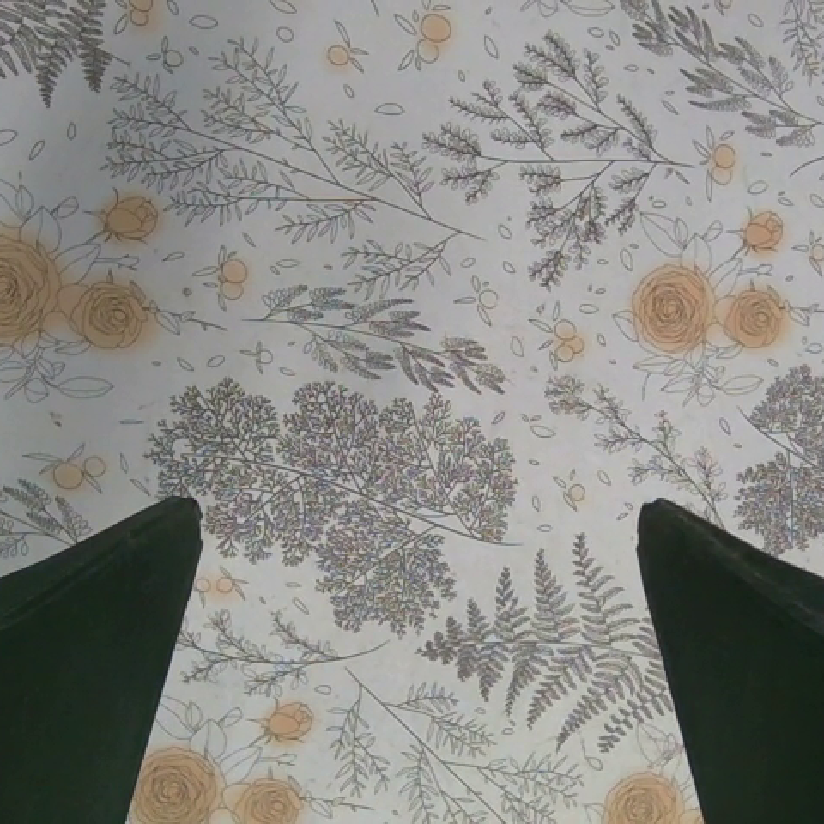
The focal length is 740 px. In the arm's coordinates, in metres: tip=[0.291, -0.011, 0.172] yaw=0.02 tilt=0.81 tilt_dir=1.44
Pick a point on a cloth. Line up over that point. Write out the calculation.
Cloth: at (430, 275)
Going straight down, the gripper lands at: (361, 437)
Offset right in the image ≈ 0.029 m
Offset up in the image ≈ 0.069 m
Image right, in the arm's axes = (cos(yaw), sin(yaw)) = (cos(0.02), sin(0.02)) = (1.000, 0.020)
Image up, in the arm's axes = (-sin(yaw), cos(yaw)) = (-0.020, 1.000)
Move = offset right × image right + offset up × image up = 0.029 × (1.000, 0.020) + 0.069 × (-0.020, 1.000) = (0.028, 0.070) m
New position = tip + move = (0.291, -0.011) + (0.028, 0.070) = (0.319, 0.059) m
Length of the move = √(0.028² + 0.070²) = 0.075 m
Lined up before moving (within 0.02 m)? 0.075 ≥ 0.02, so no
